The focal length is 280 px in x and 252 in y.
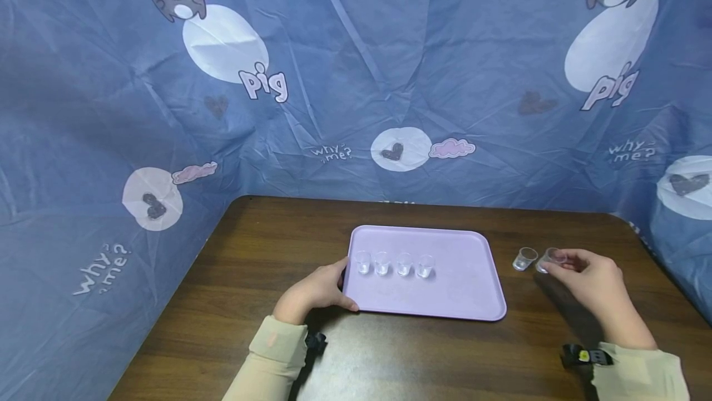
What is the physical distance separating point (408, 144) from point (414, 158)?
0.149 feet

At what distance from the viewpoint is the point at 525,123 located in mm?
513

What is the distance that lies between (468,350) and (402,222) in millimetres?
328

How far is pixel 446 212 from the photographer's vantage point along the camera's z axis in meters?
0.733

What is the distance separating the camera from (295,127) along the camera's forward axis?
56.3 centimetres

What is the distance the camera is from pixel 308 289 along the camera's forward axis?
0.436 m

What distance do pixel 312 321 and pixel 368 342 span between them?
110 mm

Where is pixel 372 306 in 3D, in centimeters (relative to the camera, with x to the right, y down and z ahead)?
(2.6, 21.7, 52.2)

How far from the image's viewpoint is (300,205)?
74.7 cm

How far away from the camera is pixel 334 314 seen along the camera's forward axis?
1.715 feet

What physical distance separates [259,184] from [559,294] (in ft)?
2.352

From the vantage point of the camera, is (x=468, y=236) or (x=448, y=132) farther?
(x=468, y=236)

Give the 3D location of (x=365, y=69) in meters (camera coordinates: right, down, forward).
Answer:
(0.010, -0.231, 0.444)

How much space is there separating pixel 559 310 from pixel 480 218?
0.267m

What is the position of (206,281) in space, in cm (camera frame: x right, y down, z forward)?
(-31.8, 18.6, 58.5)

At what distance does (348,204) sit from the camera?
29.99 inches

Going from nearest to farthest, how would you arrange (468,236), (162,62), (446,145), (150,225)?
1. (162,62)
2. (150,225)
3. (446,145)
4. (468,236)

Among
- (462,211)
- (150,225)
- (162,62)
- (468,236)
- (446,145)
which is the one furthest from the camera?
(462,211)

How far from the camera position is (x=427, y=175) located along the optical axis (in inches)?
25.20

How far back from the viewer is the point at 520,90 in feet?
1.542

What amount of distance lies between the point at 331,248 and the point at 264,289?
167mm

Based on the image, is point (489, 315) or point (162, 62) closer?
point (162, 62)

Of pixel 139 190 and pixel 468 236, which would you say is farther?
pixel 468 236
